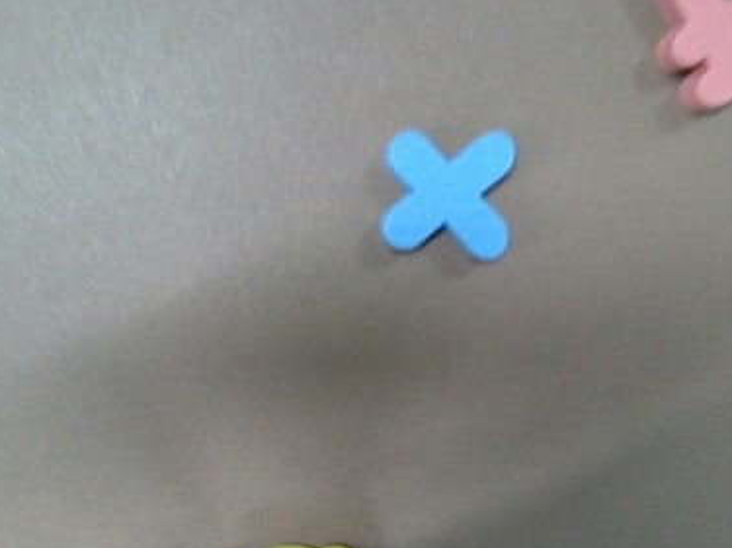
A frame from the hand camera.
Input: distance camera point (198, 123)
[centimeters]
Output: 14.8 centimeters
Input: Quick sanity check: point (287, 330) more than 22 centimeters out from the camera? Answer yes or no.
Output: no
Input: What's the camera depth reading for point (182, 246), in centimeters?
Output: 14.8 centimeters
Input: Tell me if point (53, 205) is beyond 26 centimeters from the camera. Answer yes or no.
Output: no
Input: How far is point (471, 338) from where the picture was taken, in centimeters?
Output: 15.5 centimeters
